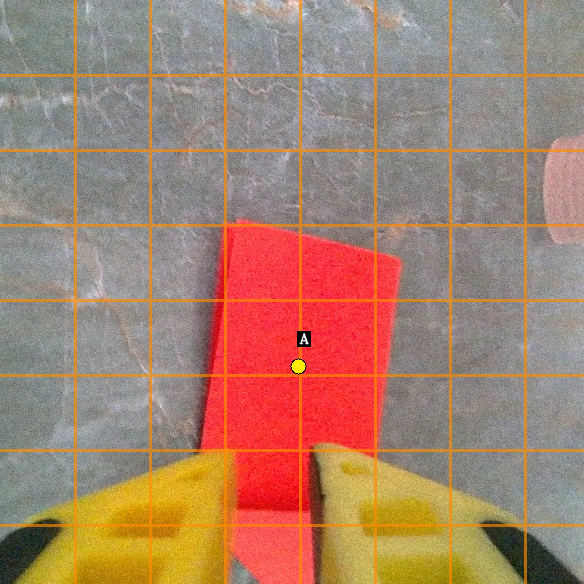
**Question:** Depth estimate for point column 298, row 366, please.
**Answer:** 17.9 cm.

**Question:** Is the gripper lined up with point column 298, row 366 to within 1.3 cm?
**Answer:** No.

